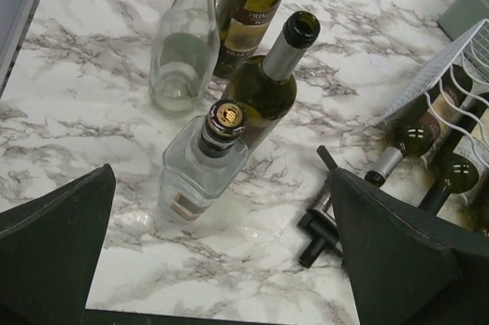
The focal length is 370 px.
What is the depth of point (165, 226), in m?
0.490
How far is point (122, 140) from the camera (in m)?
0.517
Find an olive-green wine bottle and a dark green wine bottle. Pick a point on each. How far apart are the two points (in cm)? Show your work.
Olive-green wine bottle: at (261, 86), depth ≈ 36.0 cm
Dark green wine bottle: at (456, 168), depth ≈ 56.3 cm
Gap across the image ≈ 33.2 cm
Depth gap = 56.3 - 36.0 = 20.3 cm
Straight-line distance = √(gap across the image² + depth gap²) = √(33.2² + 20.3²) = 38.9 cm
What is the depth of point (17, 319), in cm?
8.5
